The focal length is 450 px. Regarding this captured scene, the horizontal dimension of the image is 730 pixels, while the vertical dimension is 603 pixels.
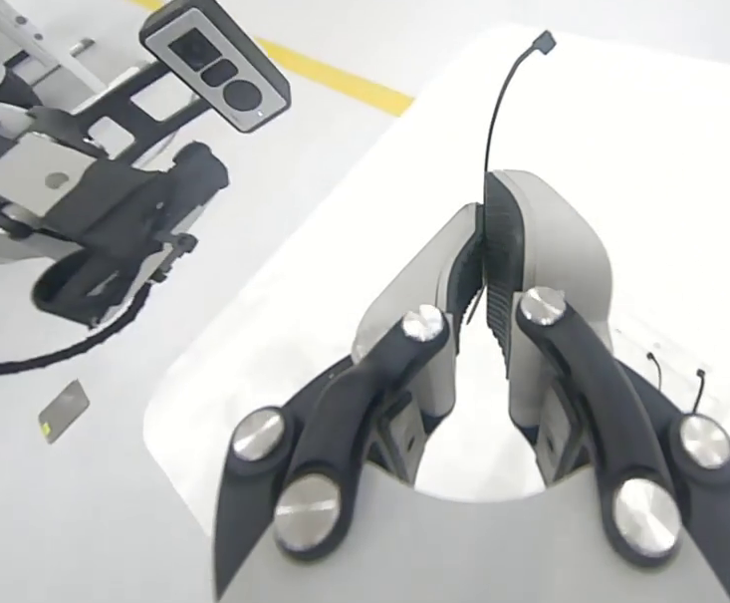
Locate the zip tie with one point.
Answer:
(497, 115)

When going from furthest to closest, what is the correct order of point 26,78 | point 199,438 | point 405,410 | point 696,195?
point 26,78 → point 199,438 → point 696,195 → point 405,410

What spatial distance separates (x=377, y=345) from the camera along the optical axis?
3.32 inches

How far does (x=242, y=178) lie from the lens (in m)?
1.738

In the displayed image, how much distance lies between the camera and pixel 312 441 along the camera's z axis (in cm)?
7.6

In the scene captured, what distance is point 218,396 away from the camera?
463mm

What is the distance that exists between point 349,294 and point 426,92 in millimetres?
275

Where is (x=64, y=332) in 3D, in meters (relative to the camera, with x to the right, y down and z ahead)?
(-0.899, 0.055, 1.750)

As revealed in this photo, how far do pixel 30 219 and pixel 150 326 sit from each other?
1.577 meters

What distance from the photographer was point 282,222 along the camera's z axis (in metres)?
1.555

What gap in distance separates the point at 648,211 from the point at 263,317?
374 mm

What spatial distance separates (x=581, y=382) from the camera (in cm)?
7.2

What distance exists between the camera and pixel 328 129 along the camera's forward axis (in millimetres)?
1658

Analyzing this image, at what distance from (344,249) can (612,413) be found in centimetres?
41.4

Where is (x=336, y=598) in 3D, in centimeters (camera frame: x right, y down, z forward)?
(-0.2, 3.4, 6.5)

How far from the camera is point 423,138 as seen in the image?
1.603 ft

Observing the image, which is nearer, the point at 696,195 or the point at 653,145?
the point at 696,195

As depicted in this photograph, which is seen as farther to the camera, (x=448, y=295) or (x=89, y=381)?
(x=89, y=381)
